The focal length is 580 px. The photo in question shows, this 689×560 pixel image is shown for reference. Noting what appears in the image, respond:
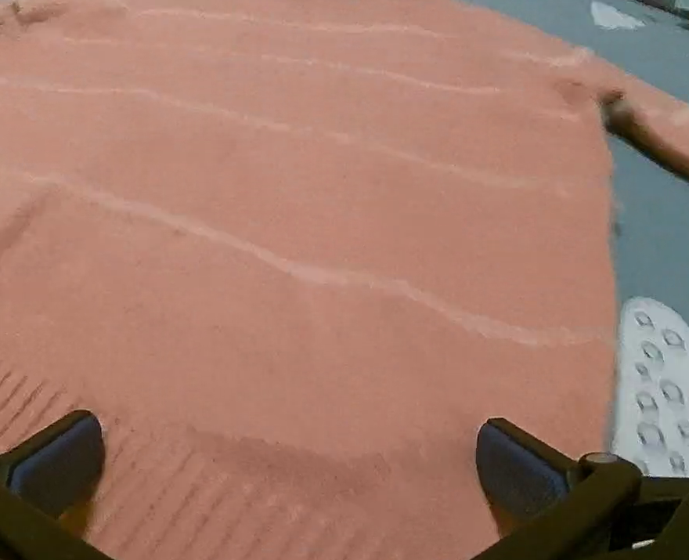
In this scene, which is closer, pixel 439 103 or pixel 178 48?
pixel 439 103

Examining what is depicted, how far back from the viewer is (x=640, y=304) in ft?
0.646

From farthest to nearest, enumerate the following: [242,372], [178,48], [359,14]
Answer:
1. [359,14]
2. [178,48]
3. [242,372]

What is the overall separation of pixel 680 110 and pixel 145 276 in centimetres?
36.7

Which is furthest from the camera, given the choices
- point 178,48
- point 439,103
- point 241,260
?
point 178,48

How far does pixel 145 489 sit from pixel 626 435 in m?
0.134

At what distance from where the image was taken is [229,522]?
122 mm

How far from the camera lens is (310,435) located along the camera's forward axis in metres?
0.143

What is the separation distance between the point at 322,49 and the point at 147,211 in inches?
8.21

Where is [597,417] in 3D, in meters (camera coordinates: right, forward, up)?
(0.072, 0.150, -0.038)

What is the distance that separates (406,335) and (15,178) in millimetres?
176

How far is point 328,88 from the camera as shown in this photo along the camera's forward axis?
0.307 metres

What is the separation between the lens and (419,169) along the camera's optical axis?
0.796 feet

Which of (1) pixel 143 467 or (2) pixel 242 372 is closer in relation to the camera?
(1) pixel 143 467

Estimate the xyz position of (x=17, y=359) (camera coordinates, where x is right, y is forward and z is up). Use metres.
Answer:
(-0.095, 0.150, -0.023)

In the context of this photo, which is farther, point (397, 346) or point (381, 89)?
point (381, 89)

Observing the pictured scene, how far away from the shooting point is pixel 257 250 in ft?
0.635

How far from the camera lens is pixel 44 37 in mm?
375

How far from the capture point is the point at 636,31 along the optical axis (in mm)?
552

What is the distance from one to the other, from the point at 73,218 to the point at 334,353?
0.113 metres

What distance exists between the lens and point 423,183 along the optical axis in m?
0.234

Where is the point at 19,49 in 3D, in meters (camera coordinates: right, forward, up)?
(-0.234, 0.353, 0.171)

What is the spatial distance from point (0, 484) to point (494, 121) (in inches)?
10.72
